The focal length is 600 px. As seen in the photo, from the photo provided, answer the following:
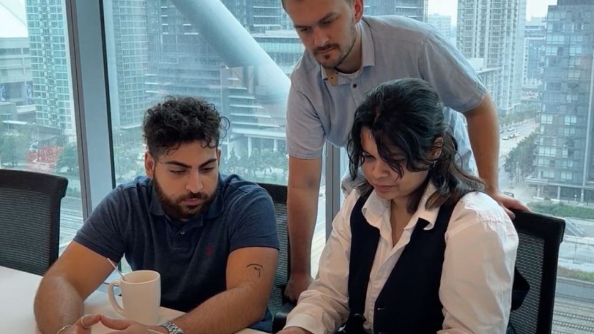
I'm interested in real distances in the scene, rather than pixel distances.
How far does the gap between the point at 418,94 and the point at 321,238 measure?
4.38ft

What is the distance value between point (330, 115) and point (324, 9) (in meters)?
0.39

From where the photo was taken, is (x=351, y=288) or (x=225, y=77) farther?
(x=225, y=77)

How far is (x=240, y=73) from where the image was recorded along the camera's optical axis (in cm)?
273

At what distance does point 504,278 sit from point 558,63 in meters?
1.04

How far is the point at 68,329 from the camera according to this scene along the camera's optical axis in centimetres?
133

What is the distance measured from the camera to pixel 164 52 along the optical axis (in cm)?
296

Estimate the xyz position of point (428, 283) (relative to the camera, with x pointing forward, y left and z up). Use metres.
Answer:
(1.37, -0.30, -0.27)

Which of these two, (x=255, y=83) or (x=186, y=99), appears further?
(x=255, y=83)

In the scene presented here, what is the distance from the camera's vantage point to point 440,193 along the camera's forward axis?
1397mm

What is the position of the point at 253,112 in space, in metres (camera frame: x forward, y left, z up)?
(2.74, 0.20, 0.25)

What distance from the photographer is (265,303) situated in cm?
157

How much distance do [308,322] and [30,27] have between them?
265cm

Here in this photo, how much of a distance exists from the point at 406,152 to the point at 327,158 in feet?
3.74

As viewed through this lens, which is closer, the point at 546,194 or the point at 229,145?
the point at 546,194

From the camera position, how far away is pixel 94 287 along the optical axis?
1.65 metres

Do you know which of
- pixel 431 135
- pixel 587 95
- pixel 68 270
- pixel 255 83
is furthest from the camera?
pixel 255 83

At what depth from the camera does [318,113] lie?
1.93m

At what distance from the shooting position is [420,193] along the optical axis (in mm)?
1440

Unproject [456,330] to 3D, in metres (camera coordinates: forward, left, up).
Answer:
(1.29, -0.34, -0.35)

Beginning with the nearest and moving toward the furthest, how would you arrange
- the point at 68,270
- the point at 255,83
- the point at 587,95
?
1. the point at 68,270
2. the point at 587,95
3. the point at 255,83

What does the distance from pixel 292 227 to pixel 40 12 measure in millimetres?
2195

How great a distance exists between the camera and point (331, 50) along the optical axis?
1724 millimetres
